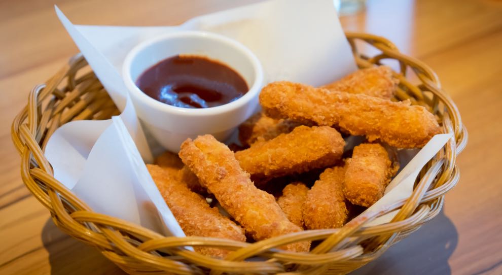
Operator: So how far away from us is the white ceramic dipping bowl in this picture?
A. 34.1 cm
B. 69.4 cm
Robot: A
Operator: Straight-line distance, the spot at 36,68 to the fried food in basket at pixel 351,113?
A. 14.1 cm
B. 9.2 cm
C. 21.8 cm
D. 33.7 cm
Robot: C
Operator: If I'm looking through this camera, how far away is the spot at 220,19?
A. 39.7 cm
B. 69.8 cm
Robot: A
